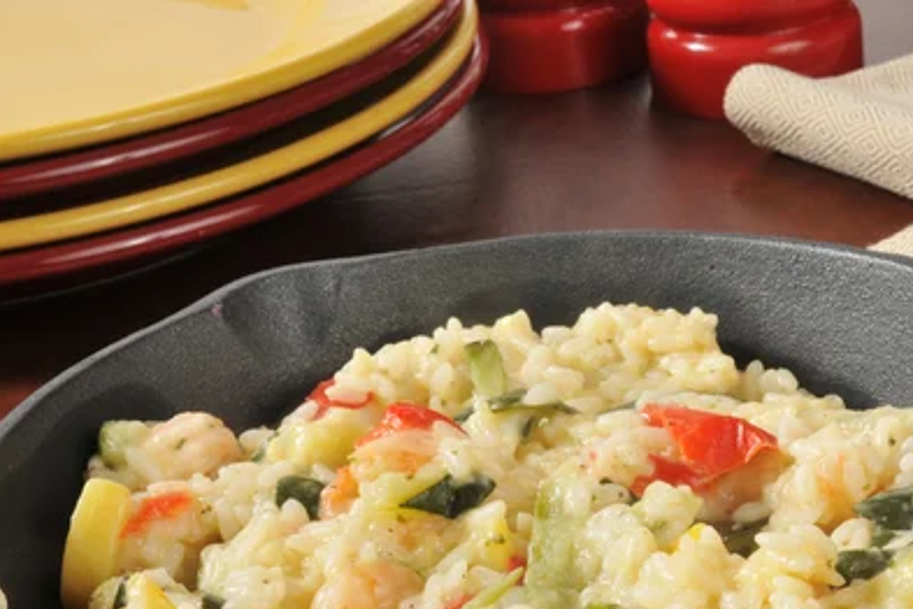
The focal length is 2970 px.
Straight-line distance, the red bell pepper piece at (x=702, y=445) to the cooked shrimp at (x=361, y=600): 7.3 cm.
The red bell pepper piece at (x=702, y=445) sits 55.6 cm from the camera.
